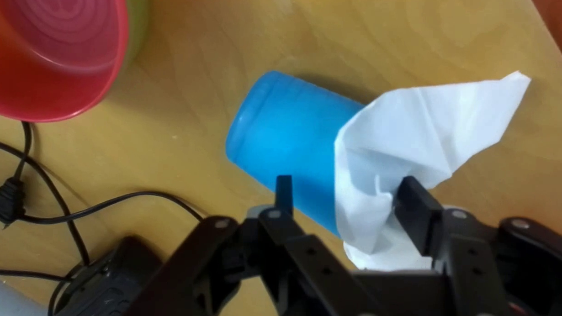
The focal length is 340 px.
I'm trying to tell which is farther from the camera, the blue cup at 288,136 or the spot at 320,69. The spot at 320,69 is further.
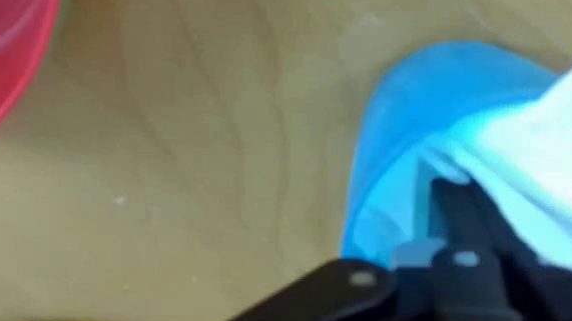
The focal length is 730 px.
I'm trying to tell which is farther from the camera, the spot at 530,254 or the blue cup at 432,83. The blue cup at 432,83 is further.
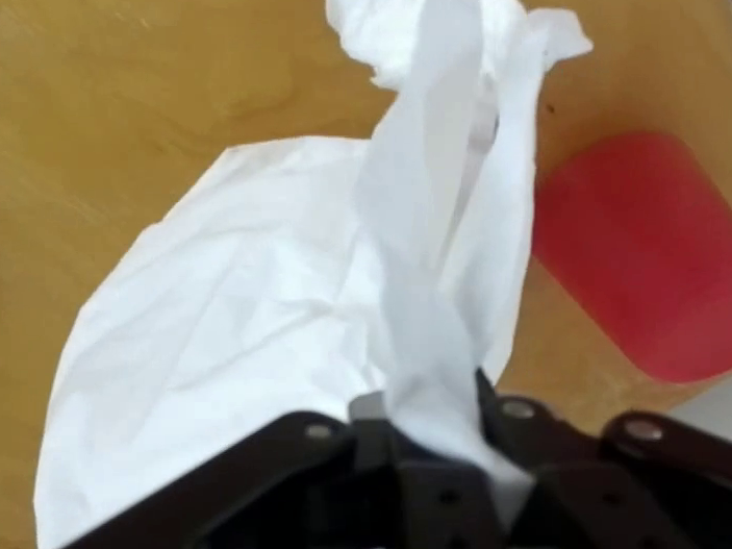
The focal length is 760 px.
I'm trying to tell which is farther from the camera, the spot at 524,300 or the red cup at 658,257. The spot at 524,300 is further.
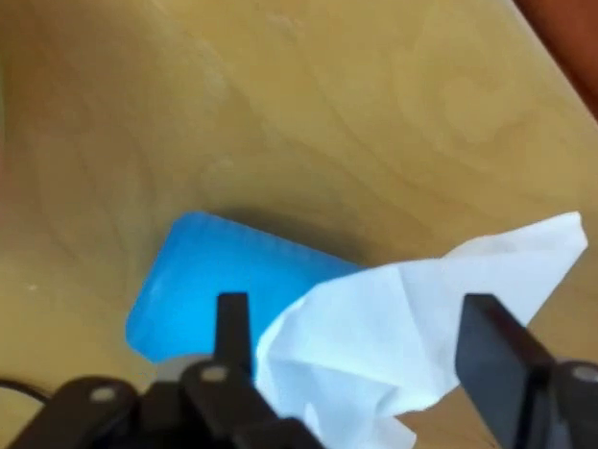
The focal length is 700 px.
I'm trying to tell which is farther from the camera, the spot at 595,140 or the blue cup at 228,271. The spot at 595,140 is further.
